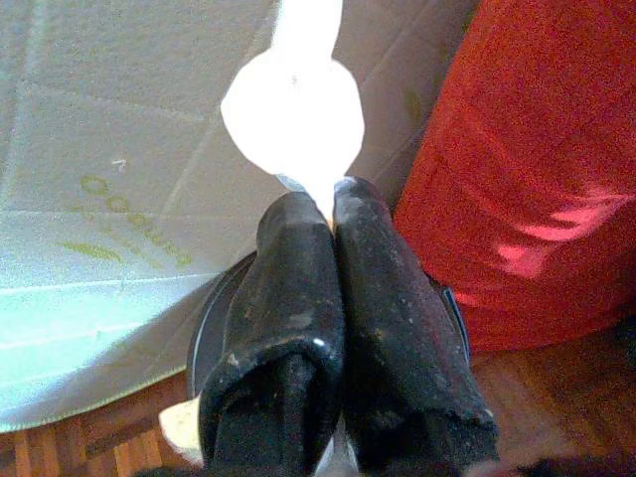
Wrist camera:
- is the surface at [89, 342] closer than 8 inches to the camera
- no
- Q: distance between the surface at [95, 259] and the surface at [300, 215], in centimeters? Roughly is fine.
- 29 centimeters
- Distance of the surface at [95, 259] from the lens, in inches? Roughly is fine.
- 12 inches
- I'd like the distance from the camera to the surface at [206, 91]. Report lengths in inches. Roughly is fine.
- 9 inches
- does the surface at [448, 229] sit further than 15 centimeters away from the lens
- yes
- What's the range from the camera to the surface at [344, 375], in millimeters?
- 60 millimeters
